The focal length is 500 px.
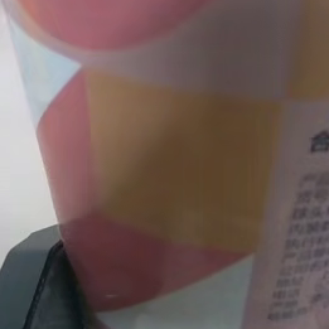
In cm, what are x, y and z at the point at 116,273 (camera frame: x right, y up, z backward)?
(-0.6, -1.4, -6.3)

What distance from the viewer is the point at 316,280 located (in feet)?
0.193

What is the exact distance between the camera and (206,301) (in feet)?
0.197

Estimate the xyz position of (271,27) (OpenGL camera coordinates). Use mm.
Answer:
(10, 13, -49)

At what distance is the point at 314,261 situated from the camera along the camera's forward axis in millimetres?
57

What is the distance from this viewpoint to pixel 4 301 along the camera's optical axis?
0.213ft

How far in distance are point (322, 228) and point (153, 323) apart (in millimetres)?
26

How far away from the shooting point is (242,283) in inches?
2.27

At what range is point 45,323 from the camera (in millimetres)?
65

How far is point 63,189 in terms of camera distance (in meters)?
0.062

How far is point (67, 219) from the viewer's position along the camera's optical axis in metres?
0.066

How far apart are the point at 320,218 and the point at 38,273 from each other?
4.0cm
